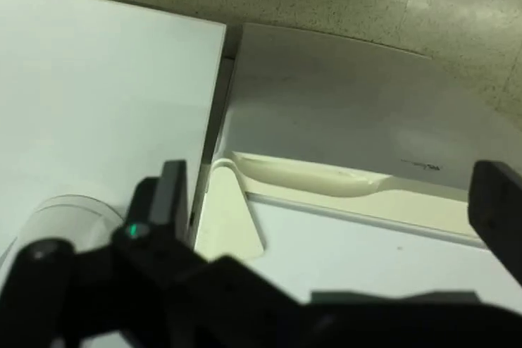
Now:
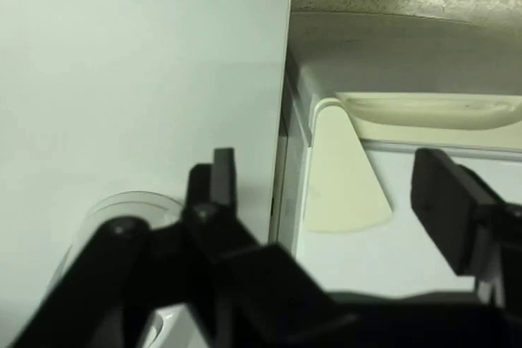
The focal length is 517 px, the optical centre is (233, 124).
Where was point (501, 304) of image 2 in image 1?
on the gripper
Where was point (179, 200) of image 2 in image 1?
[119, 209]
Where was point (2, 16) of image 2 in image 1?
out of view
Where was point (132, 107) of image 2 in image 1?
[83, 125]
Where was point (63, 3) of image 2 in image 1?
[30, 33]
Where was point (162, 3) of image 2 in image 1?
[114, 45]
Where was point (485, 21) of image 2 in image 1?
[436, 55]
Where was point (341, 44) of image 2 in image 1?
[277, 83]
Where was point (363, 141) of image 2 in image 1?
[246, 194]
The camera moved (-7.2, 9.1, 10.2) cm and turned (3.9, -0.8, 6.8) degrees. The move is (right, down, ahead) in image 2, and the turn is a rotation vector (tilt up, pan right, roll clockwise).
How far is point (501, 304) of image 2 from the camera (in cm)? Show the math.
Same point in image 1: it moves with the camera, so can't triangulate
Estimated depth ≈ 8.9 cm
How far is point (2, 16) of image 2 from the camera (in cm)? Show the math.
Same point in image 1: out of view, so can't triangulate
Estimated depth ≈ 56.5 cm
